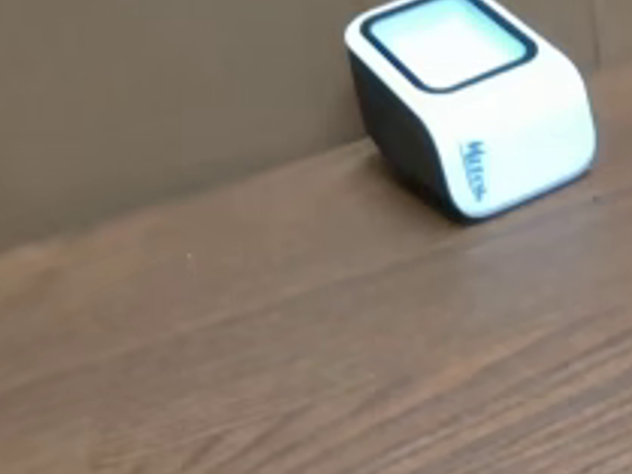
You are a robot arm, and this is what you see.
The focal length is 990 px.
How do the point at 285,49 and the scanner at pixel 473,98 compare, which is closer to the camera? scanner at pixel 473,98
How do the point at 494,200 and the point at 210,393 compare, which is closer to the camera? point at 210,393
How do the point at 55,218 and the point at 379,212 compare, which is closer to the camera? point at 379,212
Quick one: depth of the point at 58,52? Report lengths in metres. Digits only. 0.597
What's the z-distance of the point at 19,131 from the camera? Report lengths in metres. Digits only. 0.613
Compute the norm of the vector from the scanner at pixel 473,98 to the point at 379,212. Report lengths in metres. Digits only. 0.088
